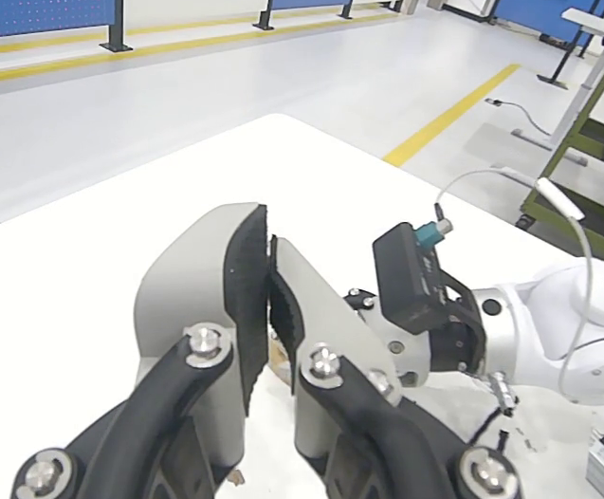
depth to the spot at (492,434) - 0.412 meters
distance camera to the spot at (288,453) - 0.353 meters
distance camera to the spot at (104,78) - 2.123 meters
range to the spot at (365,304) - 0.371 meters
